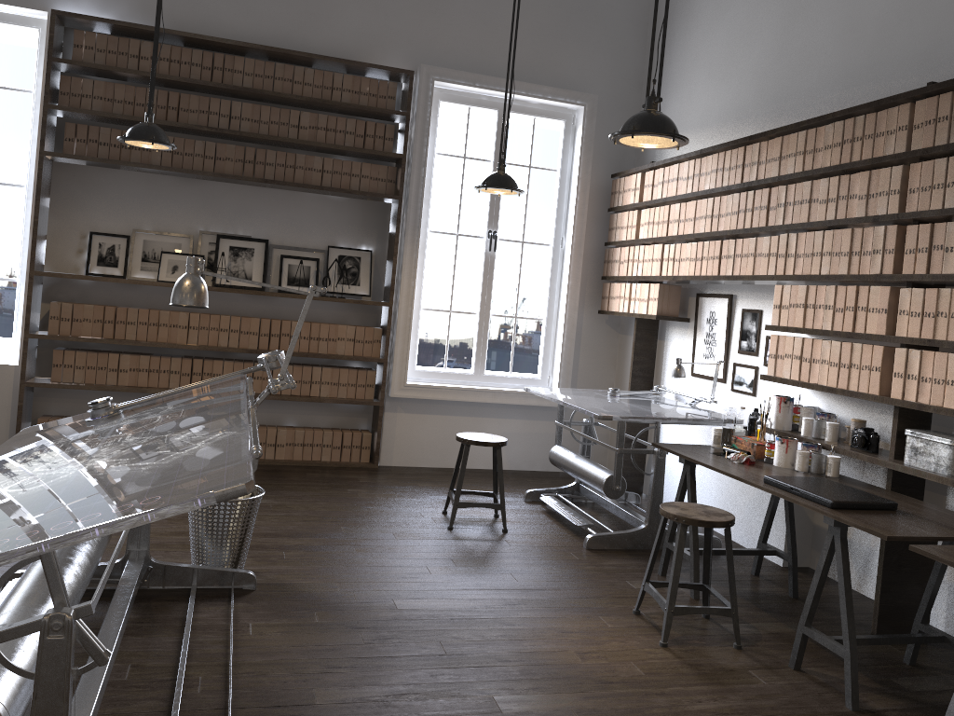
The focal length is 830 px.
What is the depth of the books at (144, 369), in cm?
589.6
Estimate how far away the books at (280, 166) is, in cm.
610.0
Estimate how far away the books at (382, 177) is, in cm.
630.8
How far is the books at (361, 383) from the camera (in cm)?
633.1
